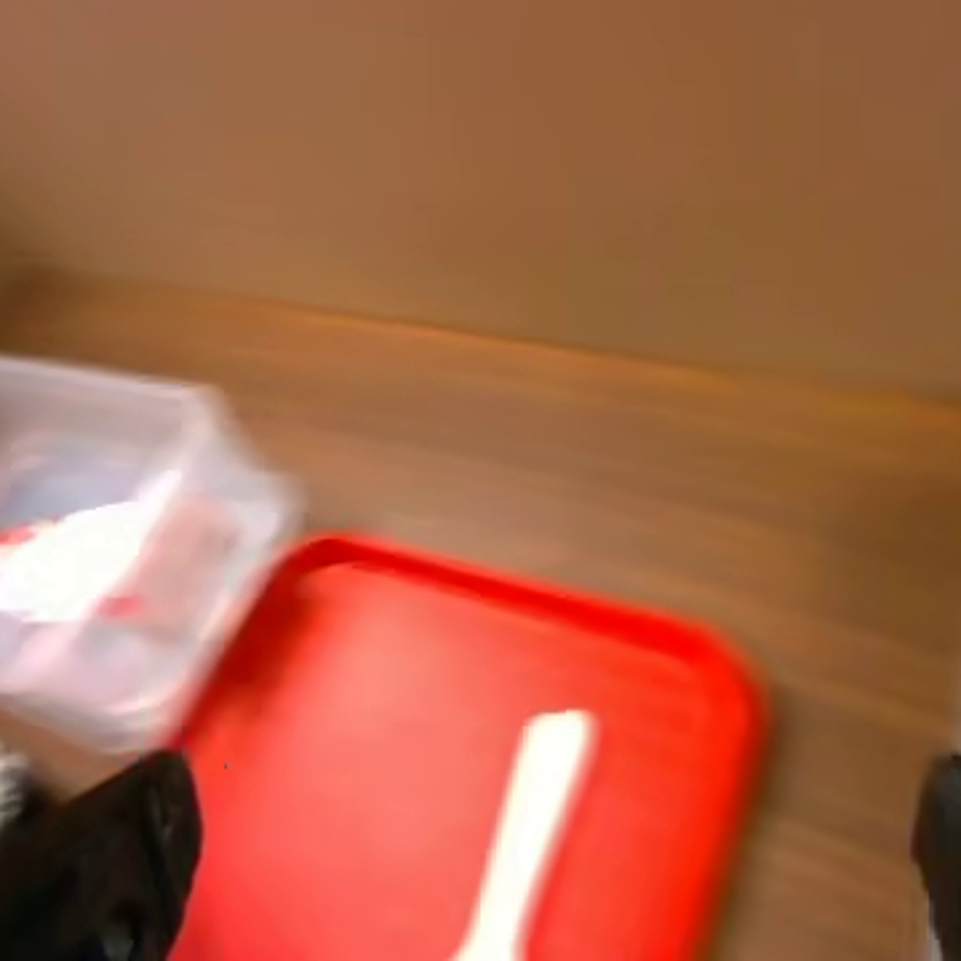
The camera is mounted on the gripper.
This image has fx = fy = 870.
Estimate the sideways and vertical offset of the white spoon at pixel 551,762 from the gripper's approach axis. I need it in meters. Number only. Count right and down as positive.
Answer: -0.005, 0.213
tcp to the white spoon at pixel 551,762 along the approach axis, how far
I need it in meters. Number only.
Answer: 0.236
